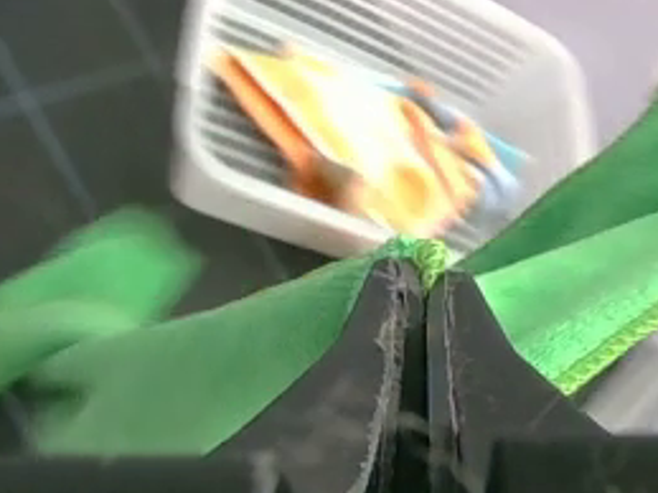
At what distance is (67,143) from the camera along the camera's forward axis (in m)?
0.688

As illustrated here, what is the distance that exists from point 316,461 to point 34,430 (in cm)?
55.4

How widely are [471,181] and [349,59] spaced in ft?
0.493

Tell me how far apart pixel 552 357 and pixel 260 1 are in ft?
2.268

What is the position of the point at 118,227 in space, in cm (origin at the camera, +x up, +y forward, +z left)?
(1.4, 67.8, 13.7)

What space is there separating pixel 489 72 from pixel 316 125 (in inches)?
8.04

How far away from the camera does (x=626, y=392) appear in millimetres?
882

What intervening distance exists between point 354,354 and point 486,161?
728 millimetres

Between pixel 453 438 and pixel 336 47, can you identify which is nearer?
pixel 453 438

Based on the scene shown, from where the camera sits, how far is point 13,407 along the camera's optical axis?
601 mm

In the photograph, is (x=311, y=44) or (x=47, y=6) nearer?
(x=47, y=6)

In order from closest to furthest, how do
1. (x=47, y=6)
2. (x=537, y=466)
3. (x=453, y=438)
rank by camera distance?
(x=537, y=466) < (x=453, y=438) < (x=47, y=6)

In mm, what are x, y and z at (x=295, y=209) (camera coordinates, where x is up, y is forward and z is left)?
(24, 641, 20)

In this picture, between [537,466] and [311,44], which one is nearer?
[537,466]

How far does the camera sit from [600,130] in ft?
2.884

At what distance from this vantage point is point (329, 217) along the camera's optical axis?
65.9cm

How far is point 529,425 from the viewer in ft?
0.281

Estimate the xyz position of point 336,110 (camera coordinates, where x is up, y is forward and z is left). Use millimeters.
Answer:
(108, 787, -7)

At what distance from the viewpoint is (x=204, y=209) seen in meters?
0.709

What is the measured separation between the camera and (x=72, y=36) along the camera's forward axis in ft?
2.372

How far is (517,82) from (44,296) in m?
0.467

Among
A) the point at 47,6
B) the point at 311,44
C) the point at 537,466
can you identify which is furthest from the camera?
the point at 311,44

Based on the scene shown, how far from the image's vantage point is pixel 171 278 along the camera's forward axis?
0.677 meters
